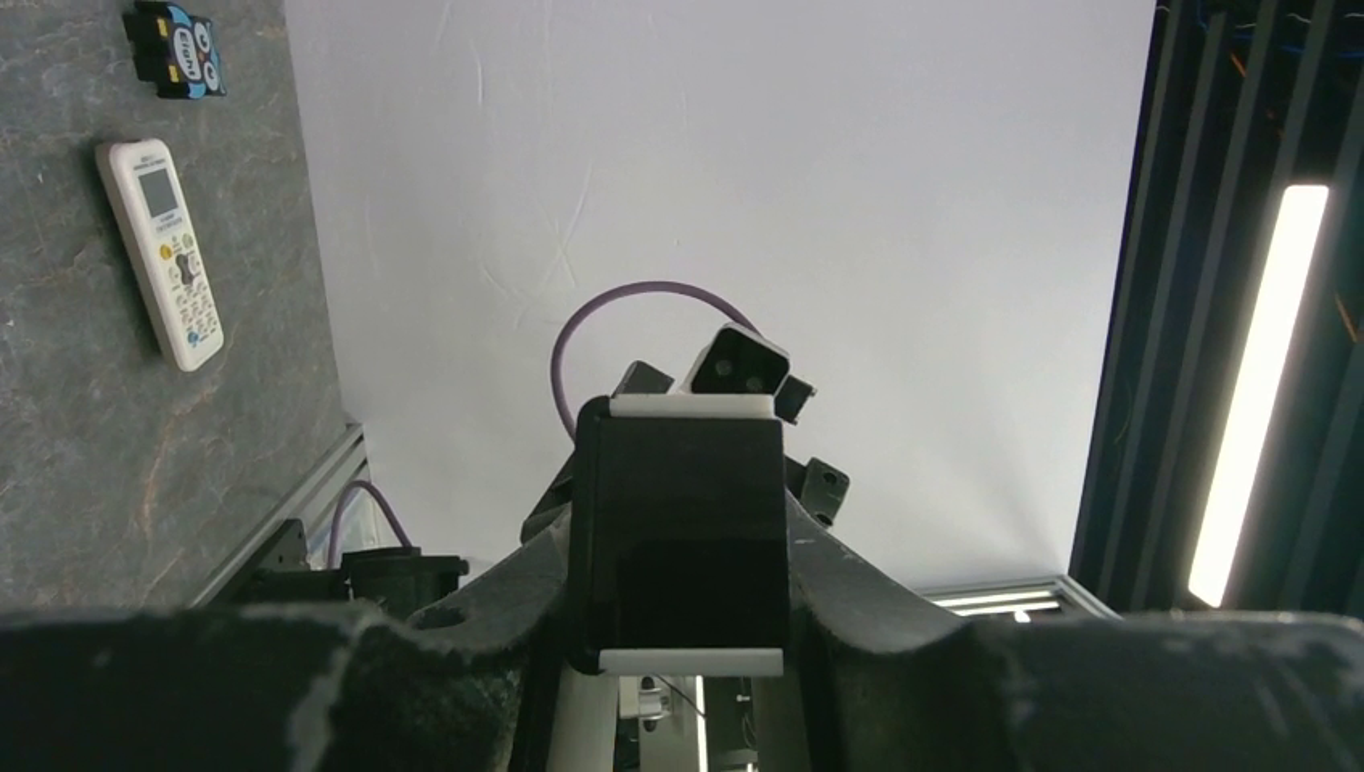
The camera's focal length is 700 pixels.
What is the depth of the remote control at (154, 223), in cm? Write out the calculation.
True span ≈ 13.0 cm
Opposite edges: (128, 143), (201, 364)
Span in pixels = √((201 − 128)² + (364 − 143)²) = 233 px
Distance = focal length × true span ÷ span in pixels = 700 × 13.0 ÷ 233 = 39.1 cm
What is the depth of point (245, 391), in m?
0.53
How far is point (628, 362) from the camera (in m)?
0.81
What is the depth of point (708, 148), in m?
0.76
